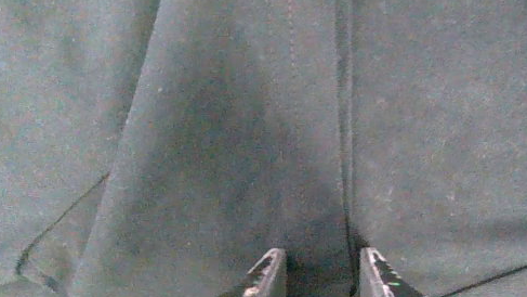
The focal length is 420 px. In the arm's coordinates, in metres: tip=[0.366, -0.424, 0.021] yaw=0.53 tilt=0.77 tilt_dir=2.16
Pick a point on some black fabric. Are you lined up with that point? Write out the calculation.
Black fabric: at (196, 108)
Spot straight below the gripper: (319, 258)
Error right in the image: about -0.037 m
Error up in the image: about 0.050 m
Image right, in the arm's axes = (cos(yaw), sin(yaw)) = (cos(0.53), sin(0.53)) = (0.863, 0.506)
Image up, in the arm's axes = (-sin(yaw), cos(yaw)) = (-0.506, 0.863)
Move = error right * image right + error up * image up = -0.037 * (0.863, 0.506) + 0.050 * (-0.506, 0.863) = (-0.057, 0.024) m
Goal = tip + move = (0.366, -0.424) + (-0.057, 0.024) = (0.309, -0.400) m
Distance to move = sqrt((-0.057)^2 + 0.024^2) = 0.062 m
Lined up (within 0.02 m)? 0.062 >= 0.02, so no
